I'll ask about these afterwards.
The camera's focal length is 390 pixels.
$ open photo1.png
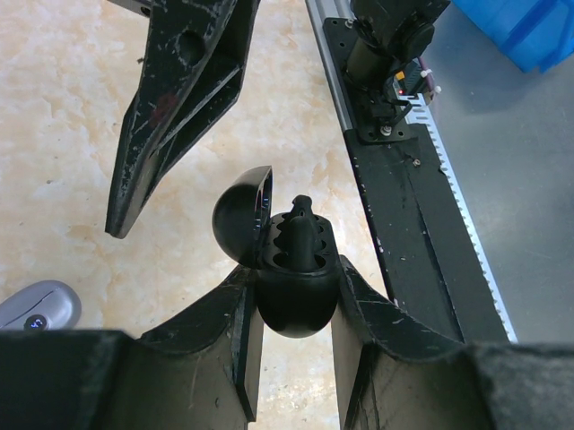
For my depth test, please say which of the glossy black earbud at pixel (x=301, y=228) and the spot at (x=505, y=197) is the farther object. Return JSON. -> {"result": "spot at (x=505, y=197)"}
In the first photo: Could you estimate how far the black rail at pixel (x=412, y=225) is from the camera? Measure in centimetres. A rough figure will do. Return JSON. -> {"result_cm": 43}
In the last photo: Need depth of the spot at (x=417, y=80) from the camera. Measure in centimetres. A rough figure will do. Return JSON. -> {"result_cm": 52}
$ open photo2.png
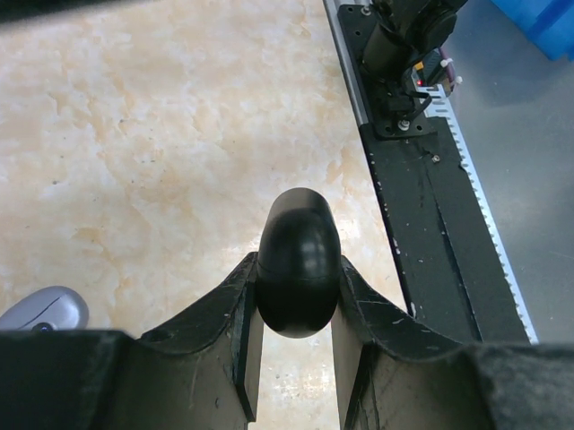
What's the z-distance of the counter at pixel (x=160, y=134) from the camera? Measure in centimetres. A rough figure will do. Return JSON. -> {"result_cm": 38}
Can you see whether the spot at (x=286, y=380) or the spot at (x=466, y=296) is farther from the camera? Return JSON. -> {"result": "spot at (x=466, y=296)"}
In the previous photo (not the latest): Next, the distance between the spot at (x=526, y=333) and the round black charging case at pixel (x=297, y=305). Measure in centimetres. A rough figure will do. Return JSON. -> {"result_cm": 41}
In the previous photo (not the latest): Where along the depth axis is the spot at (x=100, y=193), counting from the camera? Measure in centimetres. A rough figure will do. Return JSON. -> {"result_cm": 36}
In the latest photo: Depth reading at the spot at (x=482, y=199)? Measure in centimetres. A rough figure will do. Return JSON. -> {"result_cm": 43}
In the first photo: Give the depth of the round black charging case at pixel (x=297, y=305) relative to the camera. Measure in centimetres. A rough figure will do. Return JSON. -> {"result_cm": 10}
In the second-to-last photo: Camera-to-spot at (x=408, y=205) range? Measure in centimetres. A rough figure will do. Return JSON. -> {"result_cm": 44}
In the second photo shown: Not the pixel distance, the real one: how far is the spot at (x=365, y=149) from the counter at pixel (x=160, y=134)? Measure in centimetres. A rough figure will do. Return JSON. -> {"result_cm": 22}
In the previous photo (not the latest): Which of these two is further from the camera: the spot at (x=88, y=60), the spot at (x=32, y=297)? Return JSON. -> {"result": "spot at (x=88, y=60)"}
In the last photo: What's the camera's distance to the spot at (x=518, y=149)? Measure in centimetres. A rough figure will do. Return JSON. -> {"result_cm": 47}
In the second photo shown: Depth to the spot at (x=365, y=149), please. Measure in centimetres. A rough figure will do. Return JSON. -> {"result_cm": 43}
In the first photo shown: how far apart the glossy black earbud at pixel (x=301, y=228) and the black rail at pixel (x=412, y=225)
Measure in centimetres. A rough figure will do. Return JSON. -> {"result_cm": 35}
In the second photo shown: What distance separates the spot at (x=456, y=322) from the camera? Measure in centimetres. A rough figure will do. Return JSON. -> {"result_cm": 37}
